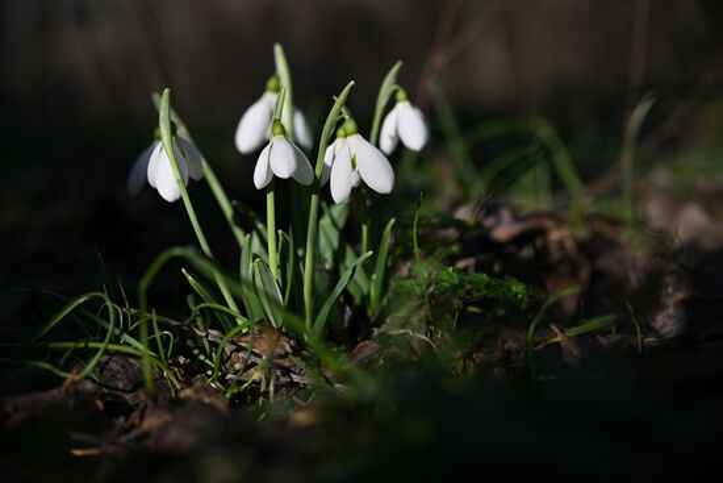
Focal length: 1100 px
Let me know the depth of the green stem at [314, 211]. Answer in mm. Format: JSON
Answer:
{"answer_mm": 400}
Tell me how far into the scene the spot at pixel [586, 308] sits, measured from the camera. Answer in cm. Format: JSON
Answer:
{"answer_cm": 47.4}
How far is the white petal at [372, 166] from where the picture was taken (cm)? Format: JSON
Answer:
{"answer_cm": 39.4}
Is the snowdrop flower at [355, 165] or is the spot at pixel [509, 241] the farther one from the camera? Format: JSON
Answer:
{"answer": "spot at pixel [509, 241]"}
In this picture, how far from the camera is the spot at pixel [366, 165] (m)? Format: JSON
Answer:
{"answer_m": 0.394}
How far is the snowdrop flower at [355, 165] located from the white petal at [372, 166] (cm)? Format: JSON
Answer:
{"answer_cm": 0.9}
